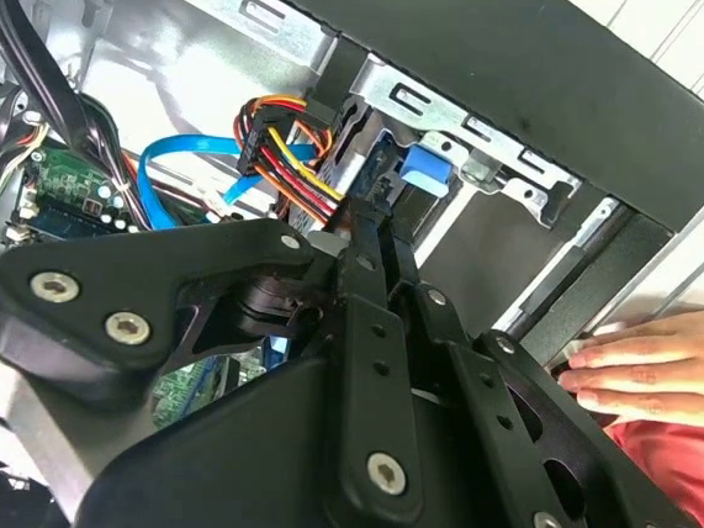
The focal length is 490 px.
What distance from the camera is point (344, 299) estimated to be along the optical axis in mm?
100

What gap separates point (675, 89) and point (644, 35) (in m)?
0.20

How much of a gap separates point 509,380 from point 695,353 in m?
0.34

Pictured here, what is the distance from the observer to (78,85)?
0.23 metres

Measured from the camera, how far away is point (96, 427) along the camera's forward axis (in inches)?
2.53

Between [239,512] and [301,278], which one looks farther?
[301,278]

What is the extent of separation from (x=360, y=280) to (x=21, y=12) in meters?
0.15

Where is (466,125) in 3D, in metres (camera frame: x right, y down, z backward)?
(0.034, -0.042, -0.148)

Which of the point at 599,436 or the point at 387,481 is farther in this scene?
the point at 599,436

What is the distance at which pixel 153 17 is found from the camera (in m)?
0.27

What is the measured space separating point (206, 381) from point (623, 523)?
0.33 metres

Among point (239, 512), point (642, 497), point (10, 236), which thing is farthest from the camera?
point (10, 236)

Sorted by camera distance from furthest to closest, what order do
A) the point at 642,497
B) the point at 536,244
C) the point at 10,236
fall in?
the point at 10,236
the point at 536,244
the point at 642,497

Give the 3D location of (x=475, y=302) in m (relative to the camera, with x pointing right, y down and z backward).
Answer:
(0.058, 0.018, -0.231)

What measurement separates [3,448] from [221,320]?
0.04 m

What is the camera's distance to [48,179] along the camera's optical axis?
0.30 metres

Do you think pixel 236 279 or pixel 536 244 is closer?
pixel 236 279

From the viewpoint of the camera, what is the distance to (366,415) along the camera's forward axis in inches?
2.76

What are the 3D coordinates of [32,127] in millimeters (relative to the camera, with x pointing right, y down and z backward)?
(-177, -76, -263)

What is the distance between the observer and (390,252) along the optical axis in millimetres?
144

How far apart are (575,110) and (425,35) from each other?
0.164 feet

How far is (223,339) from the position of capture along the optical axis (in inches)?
4.08

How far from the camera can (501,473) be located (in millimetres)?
72
